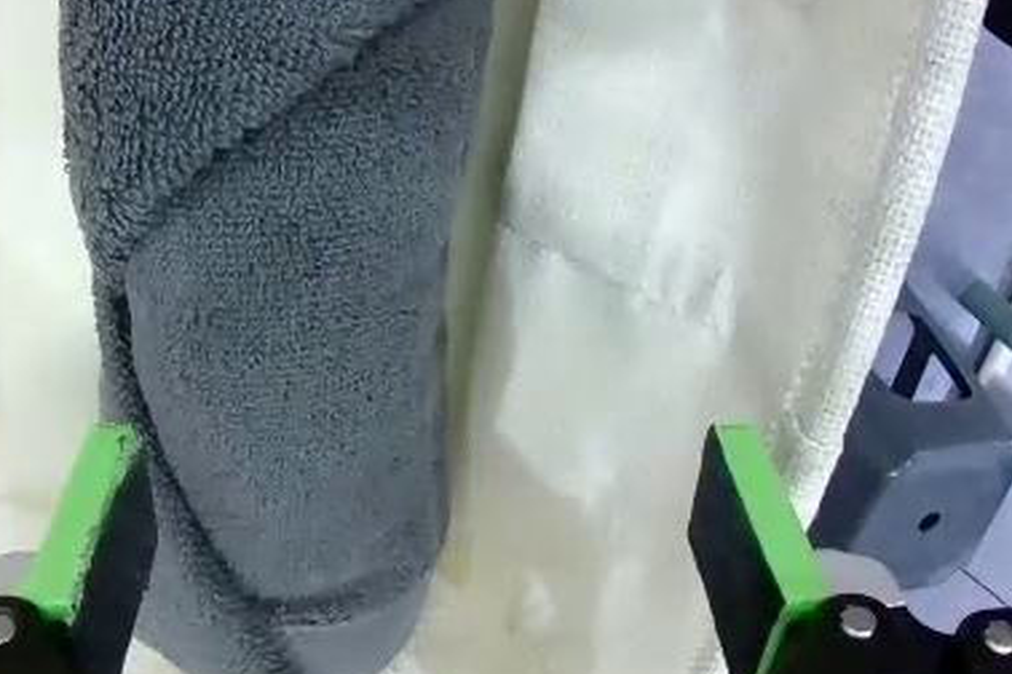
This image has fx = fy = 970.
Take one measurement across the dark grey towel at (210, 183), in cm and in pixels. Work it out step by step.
True span ~ 6.8 cm
Endpoints: (74, 182), (457, 186)
Apparent span = sqrt((457 - 74)**2 + (186 - 182)**2) = 383 px
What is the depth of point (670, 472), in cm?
20.7
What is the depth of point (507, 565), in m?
0.265
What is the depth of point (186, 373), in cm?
16.5
